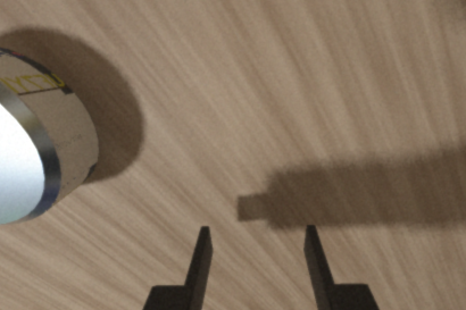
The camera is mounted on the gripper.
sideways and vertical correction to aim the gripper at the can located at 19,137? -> 9.8 centimetres left and 7.1 centimetres up should do it.
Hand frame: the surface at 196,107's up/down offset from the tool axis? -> Estimate: 7.3 centimetres up.
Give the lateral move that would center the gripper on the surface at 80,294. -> From here, 15.0 centimetres left.
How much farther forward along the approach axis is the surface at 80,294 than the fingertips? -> The surface at 80,294: 1.3 centimetres.
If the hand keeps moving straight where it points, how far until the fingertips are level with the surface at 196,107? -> 2.5 centimetres.
